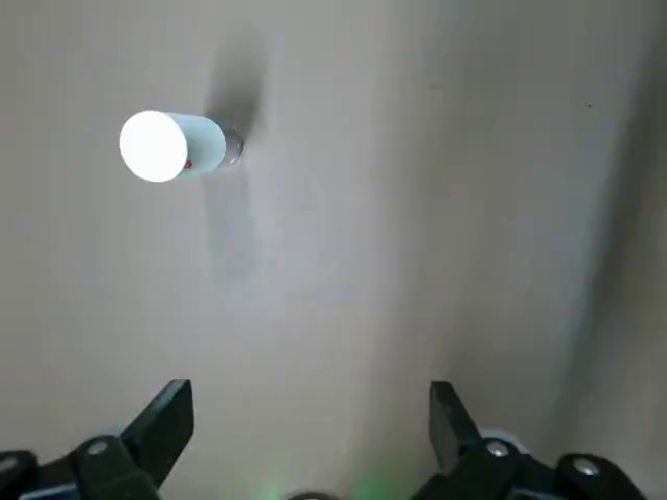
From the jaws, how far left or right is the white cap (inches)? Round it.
left by 6 inches
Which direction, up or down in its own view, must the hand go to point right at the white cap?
up
